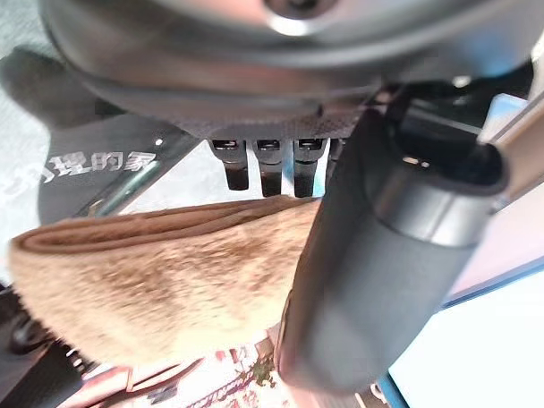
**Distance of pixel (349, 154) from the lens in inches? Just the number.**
2.7

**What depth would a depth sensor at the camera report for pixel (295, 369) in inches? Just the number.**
3.7

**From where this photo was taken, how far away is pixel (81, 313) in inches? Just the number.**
4.9

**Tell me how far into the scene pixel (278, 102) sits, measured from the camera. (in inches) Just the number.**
2.6

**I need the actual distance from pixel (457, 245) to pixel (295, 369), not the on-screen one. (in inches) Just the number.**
2.7

